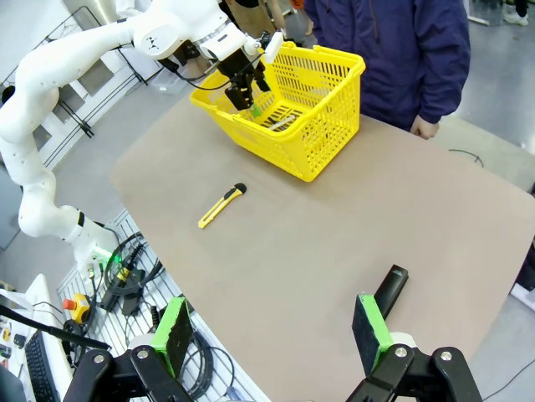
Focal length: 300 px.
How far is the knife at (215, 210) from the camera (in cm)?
70.2
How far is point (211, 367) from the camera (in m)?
0.654
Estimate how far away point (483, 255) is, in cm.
43.3
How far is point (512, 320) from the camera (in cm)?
97.5
